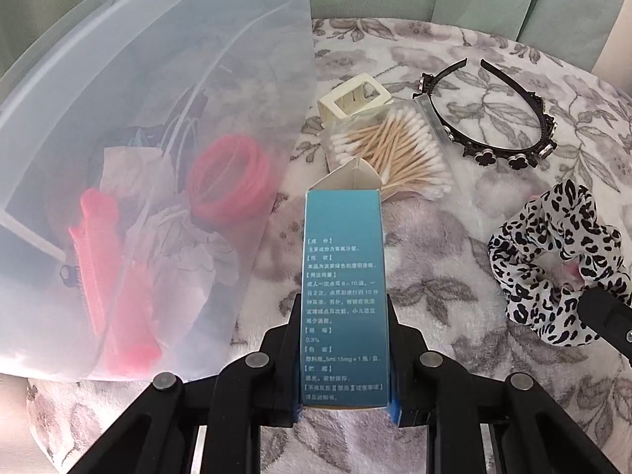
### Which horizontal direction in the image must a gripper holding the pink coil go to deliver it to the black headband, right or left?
right

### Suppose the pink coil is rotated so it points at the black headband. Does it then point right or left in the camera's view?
right

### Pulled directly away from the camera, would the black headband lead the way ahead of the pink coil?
yes

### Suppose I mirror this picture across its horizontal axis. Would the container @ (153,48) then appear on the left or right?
left

